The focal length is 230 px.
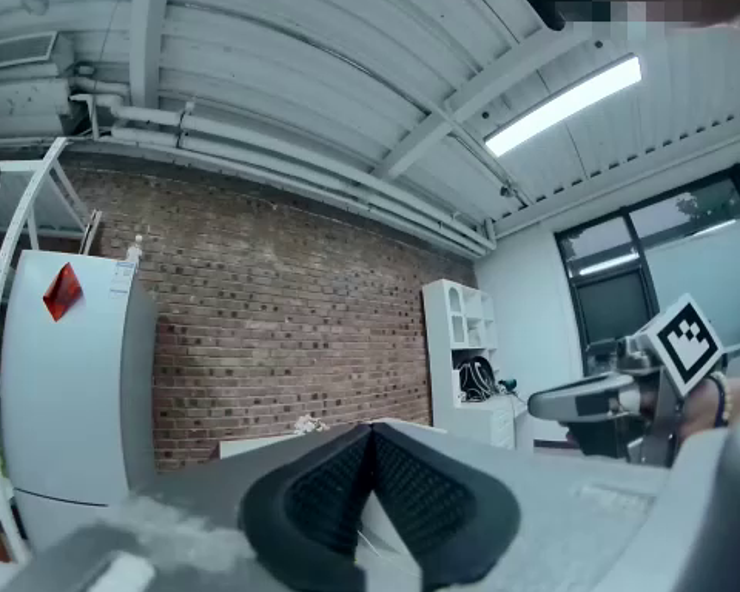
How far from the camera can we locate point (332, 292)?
171.4cm

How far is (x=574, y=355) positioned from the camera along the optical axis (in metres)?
1.981

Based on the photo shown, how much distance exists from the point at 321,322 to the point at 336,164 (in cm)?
112.1

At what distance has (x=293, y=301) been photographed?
151.9 centimetres

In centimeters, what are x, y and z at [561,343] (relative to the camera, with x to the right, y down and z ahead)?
(208.7, 49.8, 210.4)

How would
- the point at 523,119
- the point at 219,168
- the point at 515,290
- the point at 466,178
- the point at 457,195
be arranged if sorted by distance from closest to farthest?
the point at 523,119, the point at 219,168, the point at 466,178, the point at 457,195, the point at 515,290

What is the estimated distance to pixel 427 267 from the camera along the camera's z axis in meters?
2.486

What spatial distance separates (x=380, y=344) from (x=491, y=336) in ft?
4.536

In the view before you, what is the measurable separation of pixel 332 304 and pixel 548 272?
2442 millimetres

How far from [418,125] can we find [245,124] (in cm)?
131.1

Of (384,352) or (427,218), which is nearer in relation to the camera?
(384,352)

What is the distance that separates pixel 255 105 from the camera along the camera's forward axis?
126.9cm

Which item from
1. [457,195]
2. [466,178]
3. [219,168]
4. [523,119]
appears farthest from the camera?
[457,195]

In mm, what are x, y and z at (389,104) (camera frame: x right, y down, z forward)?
(149, -1376, 1394)

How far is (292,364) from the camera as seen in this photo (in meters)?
1.399

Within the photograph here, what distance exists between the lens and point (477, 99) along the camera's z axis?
1.163m

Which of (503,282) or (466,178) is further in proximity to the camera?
(503,282)

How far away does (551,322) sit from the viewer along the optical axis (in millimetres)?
2226

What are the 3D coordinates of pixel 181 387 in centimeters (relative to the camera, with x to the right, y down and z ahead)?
(-101.9, 49.6, 98.9)

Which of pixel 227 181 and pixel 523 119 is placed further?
pixel 227 181

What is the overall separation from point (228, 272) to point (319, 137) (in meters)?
1.262

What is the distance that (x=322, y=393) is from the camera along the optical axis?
1.463m

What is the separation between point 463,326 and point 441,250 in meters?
1.082
